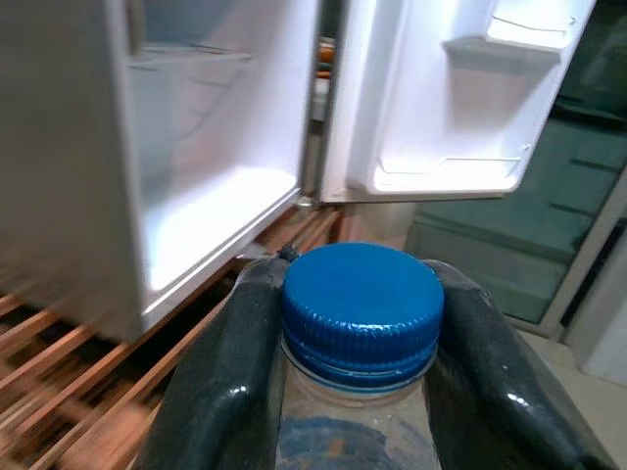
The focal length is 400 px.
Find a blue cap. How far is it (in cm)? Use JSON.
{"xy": [362, 303], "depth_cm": 6.9}
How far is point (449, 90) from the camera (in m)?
0.60
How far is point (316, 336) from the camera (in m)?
0.07
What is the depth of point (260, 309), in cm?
6.9
